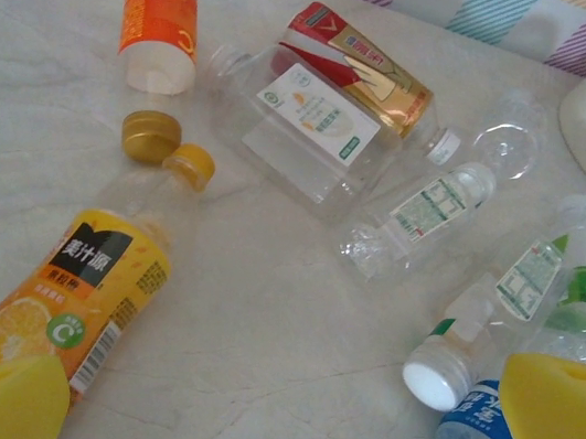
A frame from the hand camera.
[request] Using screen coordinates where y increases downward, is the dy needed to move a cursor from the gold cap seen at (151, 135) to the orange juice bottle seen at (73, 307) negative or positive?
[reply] positive
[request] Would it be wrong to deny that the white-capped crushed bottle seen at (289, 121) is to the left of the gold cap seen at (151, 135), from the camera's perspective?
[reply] no
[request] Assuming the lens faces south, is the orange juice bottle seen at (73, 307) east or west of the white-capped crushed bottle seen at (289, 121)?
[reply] east
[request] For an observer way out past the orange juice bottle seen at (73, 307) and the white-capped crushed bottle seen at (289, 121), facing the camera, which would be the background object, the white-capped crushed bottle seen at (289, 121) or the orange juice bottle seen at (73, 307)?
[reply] the orange juice bottle
